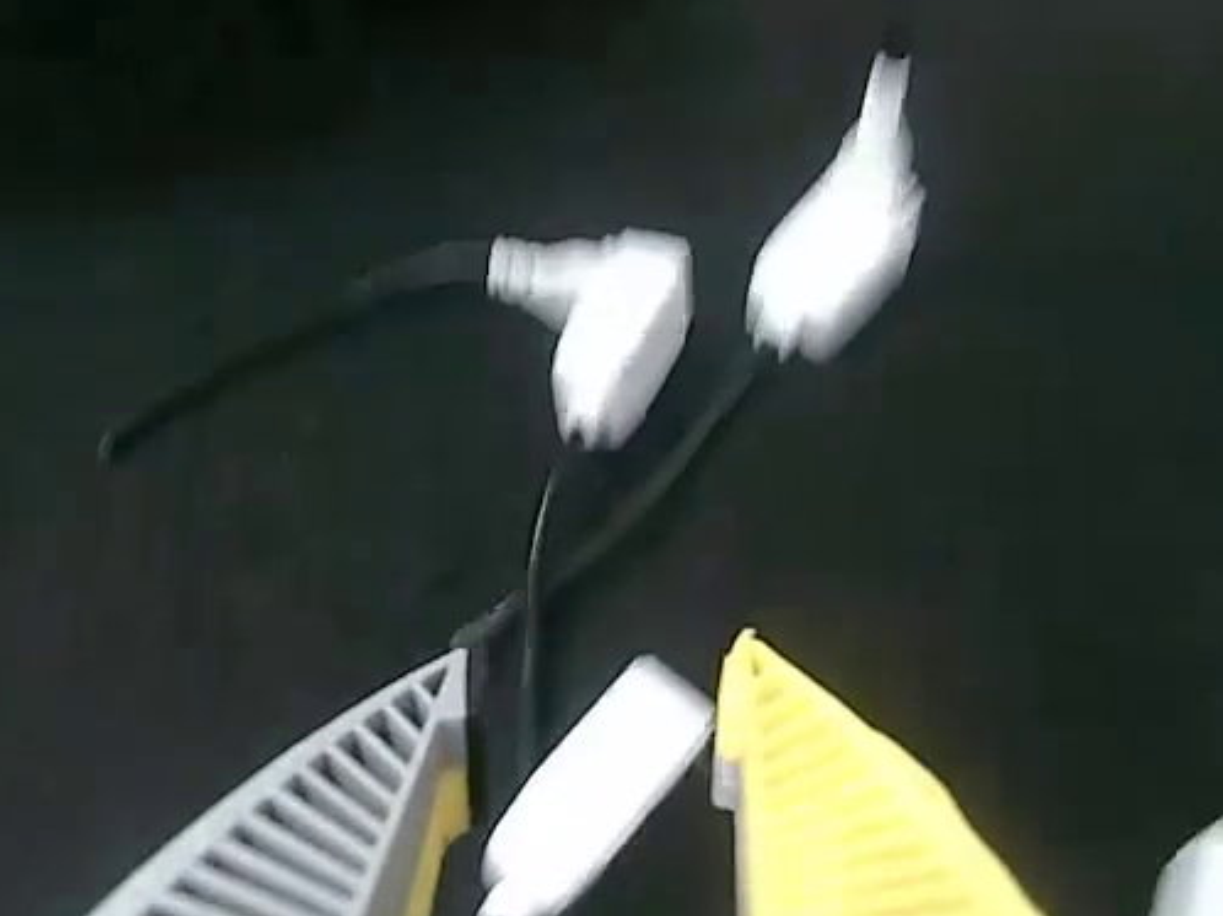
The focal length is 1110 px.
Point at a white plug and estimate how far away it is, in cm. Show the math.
Location: (831, 259)
Edge pixels: (808, 189), (911, 251)
Apparent span = √((911 − 808)² + (251 − 189)²) = 120 px
Real span ≈ 3.3 cm
Depth = focal length × real span ÷ apparent span = 1110 × 3.3 ÷ 120 = 30.5 cm
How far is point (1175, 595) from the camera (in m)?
0.254
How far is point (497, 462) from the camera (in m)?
0.287
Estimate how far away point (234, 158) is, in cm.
36.4
